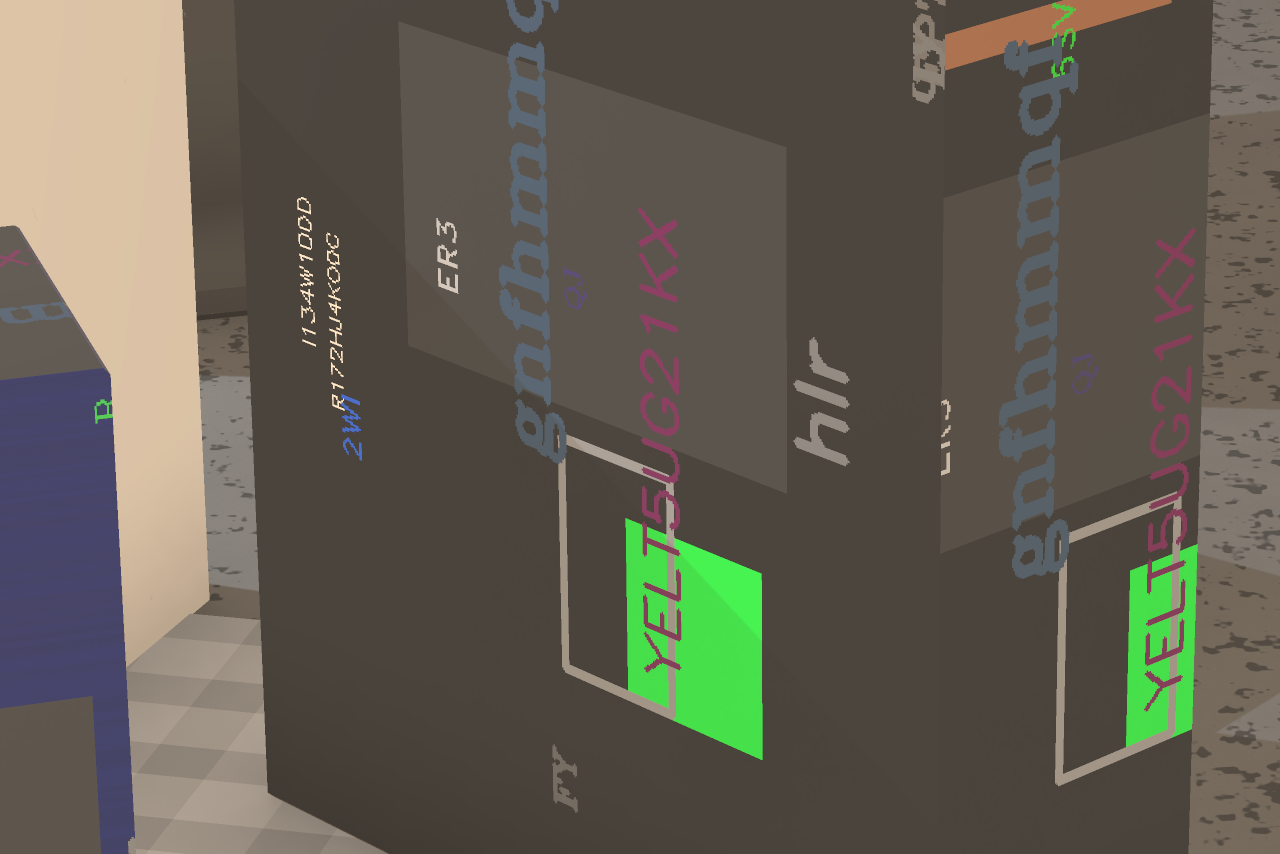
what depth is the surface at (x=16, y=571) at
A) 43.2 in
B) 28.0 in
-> B
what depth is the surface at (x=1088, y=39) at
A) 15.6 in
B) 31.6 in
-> B
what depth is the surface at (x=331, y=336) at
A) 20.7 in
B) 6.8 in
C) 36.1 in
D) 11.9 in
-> C
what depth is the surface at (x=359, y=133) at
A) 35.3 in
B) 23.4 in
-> A
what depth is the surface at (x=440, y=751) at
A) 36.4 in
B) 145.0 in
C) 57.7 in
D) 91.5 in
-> A
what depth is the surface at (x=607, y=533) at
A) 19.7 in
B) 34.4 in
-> B
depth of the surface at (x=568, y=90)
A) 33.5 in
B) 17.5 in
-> A
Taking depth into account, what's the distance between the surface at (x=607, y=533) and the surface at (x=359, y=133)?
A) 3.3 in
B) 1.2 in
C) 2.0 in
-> A
